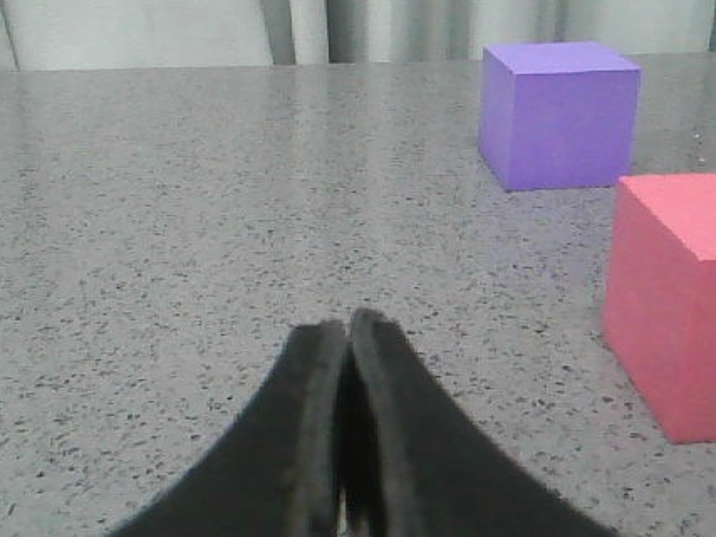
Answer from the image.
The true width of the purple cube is 7.7 cm.
